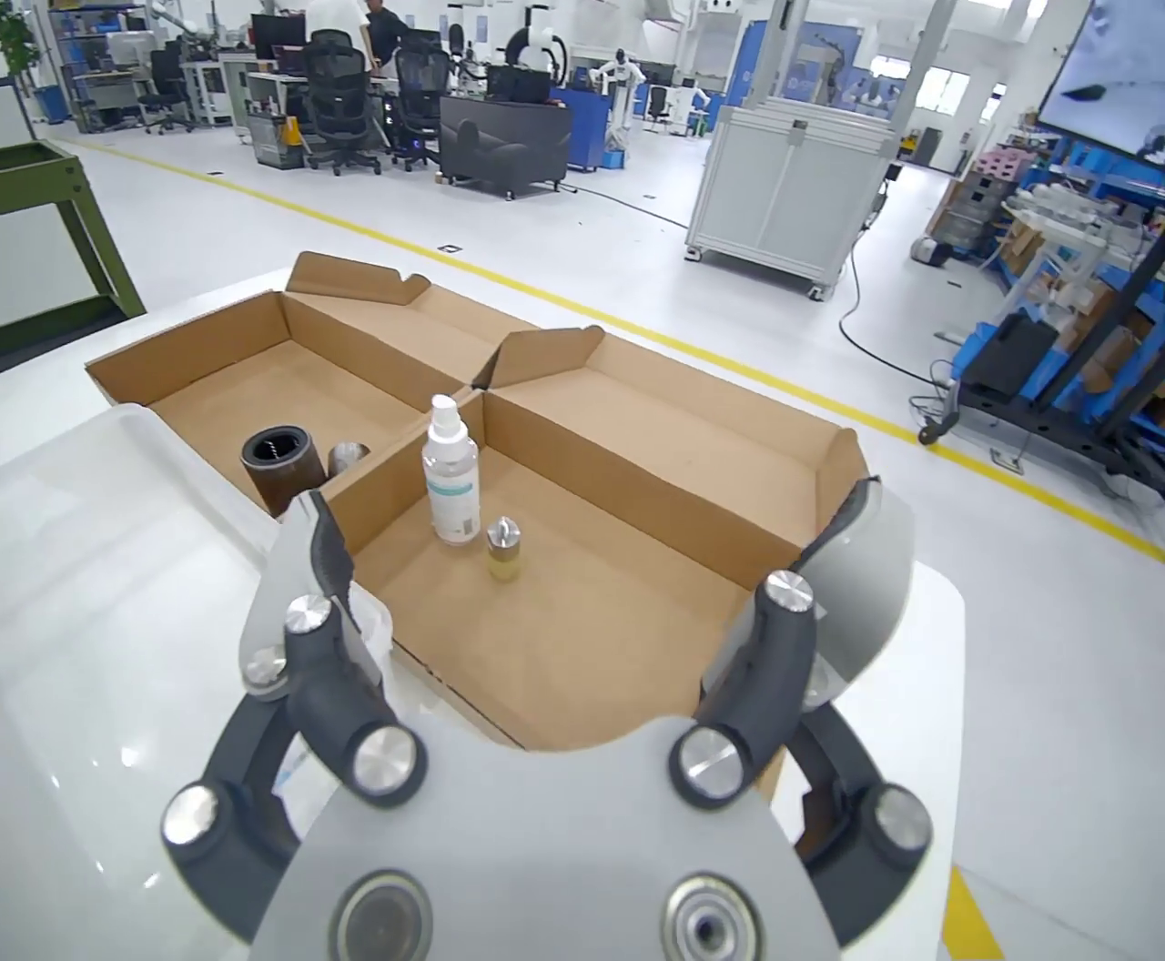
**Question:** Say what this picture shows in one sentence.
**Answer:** It shows a gripper above two open cardboard boxes with a few small items in them, on a white table in a busy lab or workshop.

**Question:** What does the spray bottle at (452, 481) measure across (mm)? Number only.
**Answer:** 39

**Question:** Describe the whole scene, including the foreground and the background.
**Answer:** A two-fingered gripper reaches over a white table holding two open cardboard boxes, with a white spray bottle and a small metal-and-yellowish piece in the nearer one and a dark hollow cylinder with another metal piece in the other. Behind the table is a bright lab or workshop with a white floor, yellow floor lines, desks, office chairs and a large wheeled cabinet. A couple of people are near the desks in the distance.

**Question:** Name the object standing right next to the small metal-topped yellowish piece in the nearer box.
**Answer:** A white spray bottle

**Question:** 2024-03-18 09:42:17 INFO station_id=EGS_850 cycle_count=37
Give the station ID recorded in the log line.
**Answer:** EGS_850

